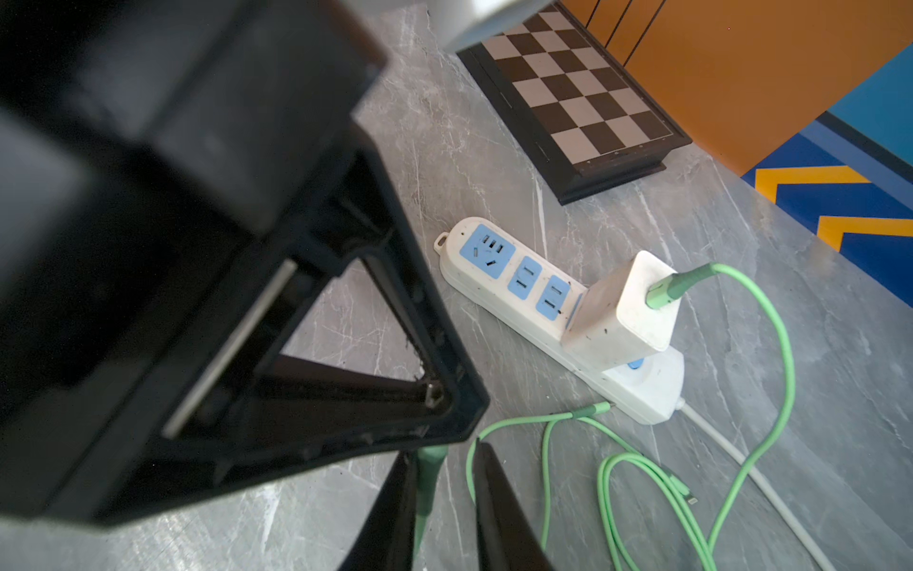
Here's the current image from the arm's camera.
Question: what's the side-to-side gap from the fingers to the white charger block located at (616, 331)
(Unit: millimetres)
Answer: Right 90 millimetres.

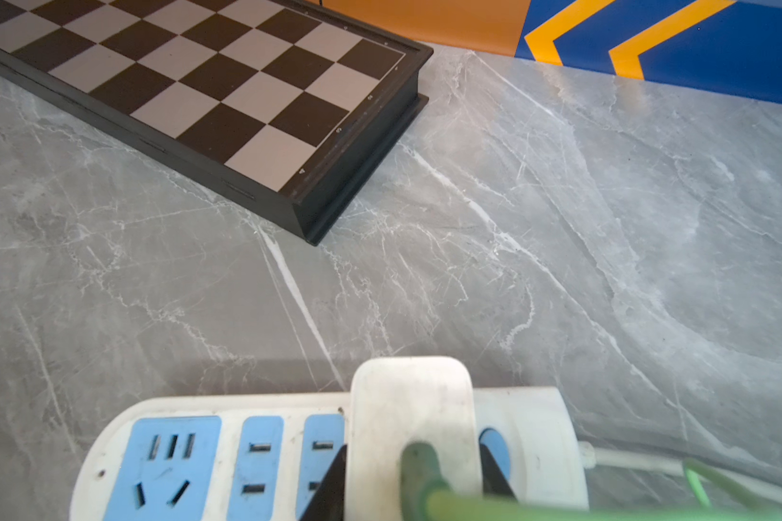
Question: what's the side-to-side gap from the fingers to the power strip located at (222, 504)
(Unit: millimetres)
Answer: Left 70 millimetres.

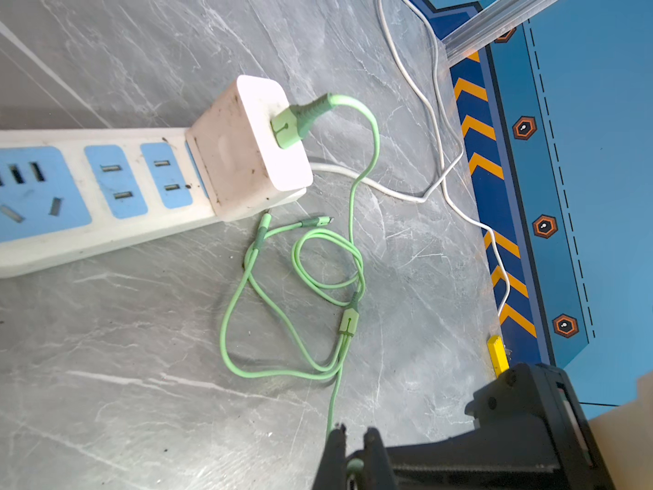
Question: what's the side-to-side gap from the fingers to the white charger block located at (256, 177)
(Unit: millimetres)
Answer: Left 50 millimetres.

